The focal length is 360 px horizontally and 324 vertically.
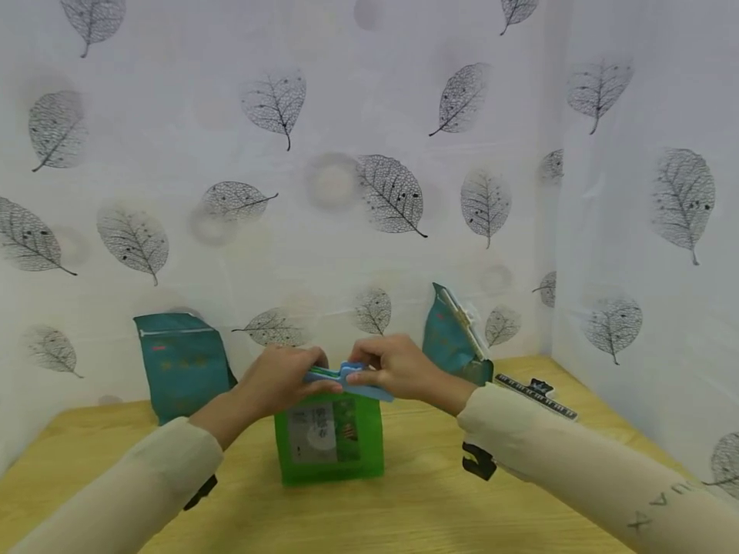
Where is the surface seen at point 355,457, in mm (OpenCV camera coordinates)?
(-20, 277, 506)

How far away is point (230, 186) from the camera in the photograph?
21.28 inches

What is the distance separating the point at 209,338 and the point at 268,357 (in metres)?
0.222

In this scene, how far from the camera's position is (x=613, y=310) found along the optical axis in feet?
2.117

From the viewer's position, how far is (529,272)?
2.403 feet

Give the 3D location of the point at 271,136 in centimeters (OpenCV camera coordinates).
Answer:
(-14.3, -22.8, 52.3)

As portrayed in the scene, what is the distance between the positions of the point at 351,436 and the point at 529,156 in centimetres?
58.0

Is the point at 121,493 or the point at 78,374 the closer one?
the point at 121,493

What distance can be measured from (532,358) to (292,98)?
27.79 inches

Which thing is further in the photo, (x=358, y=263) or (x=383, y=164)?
(x=358, y=263)

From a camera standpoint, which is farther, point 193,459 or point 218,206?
point 218,206

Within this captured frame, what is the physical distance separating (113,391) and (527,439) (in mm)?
705

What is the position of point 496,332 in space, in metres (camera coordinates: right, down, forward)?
(0.255, 0.125, 0.760)

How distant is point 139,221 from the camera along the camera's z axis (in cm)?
53.6

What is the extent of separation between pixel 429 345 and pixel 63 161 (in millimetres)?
667

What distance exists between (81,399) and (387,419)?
57.7 centimetres

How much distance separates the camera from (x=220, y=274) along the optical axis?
1.962 ft

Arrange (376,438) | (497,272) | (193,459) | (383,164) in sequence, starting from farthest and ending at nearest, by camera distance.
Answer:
(497,272)
(383,164)
(376,438)
(193,459)

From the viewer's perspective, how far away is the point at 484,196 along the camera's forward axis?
2.105 ft

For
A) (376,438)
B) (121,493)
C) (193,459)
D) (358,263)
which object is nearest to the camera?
(121,493)

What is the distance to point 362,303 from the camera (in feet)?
2.200

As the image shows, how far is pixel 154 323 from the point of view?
0.590 meters

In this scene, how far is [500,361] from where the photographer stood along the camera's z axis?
2.578ft
